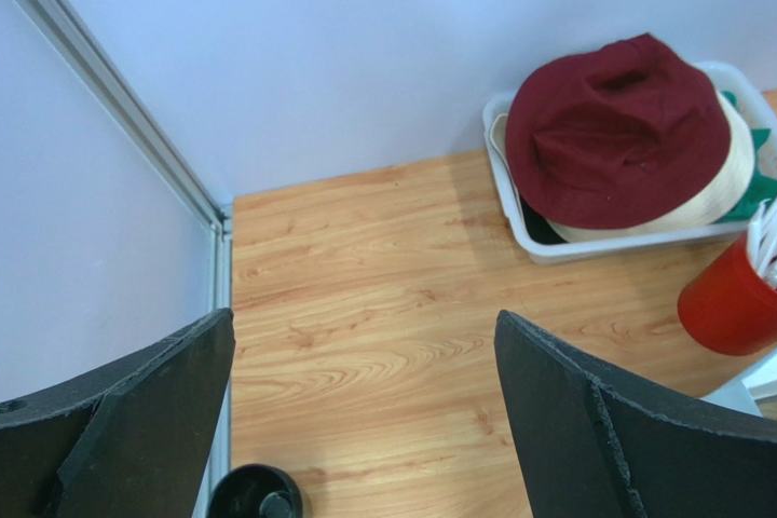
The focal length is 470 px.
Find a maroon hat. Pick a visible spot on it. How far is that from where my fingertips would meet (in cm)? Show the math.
Where the fingertips would meet: pixel (363, 321), depth ≈ 14.9 cm
Maroon hat: pixel (619, 126), depth ≈ 48.8 cm
Forward = object depth - fingertip depth = 48.8 - 14.9 = 33.9 cm
Right of the fingertips ≈ 26.8 cm
Down from the fingertips ≈ -16.3 cm
Distance = sqrt(forward^2 + right^2 + down^2) = sqrt(33.9^2 + 26.8^2 + (-16.3)^2) = 46.2 cm
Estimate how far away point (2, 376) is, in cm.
36.5
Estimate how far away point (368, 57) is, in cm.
58.8
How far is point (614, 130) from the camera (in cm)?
49.8
